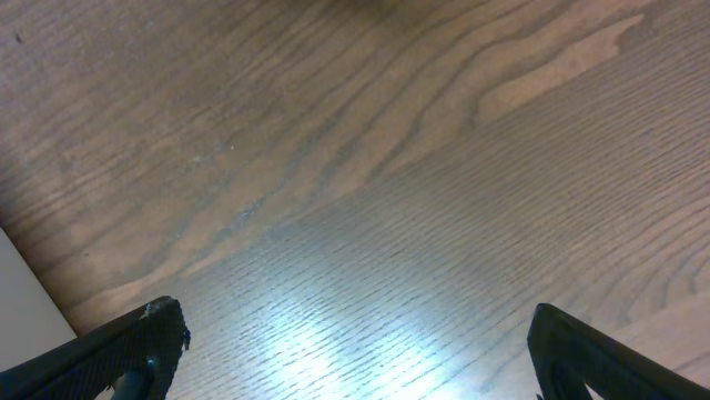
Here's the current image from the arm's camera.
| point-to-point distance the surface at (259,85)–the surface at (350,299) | 0.155 m |
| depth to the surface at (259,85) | 0.226 m |
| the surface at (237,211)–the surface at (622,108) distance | 0.264 m |
